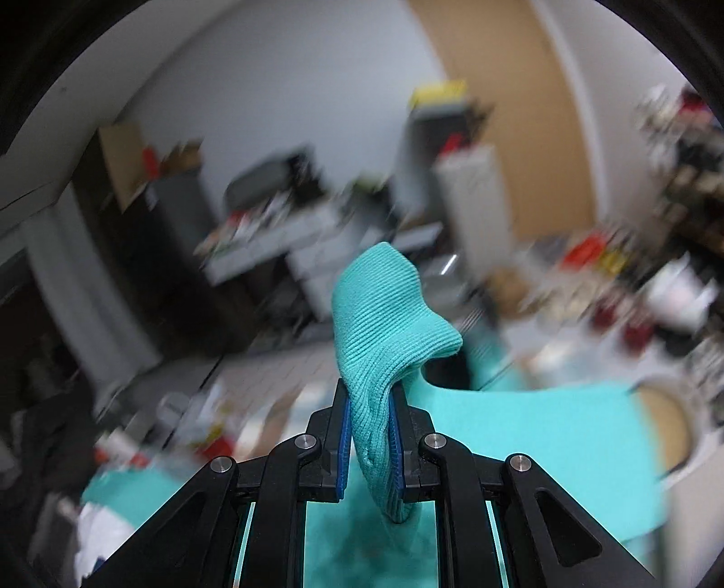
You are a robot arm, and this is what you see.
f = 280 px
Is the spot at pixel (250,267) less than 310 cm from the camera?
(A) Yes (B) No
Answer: (A)
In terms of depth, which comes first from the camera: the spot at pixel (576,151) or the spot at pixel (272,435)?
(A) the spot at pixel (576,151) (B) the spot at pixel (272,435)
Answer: (B)
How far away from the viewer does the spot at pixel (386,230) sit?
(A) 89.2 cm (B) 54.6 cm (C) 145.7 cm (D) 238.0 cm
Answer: (C)
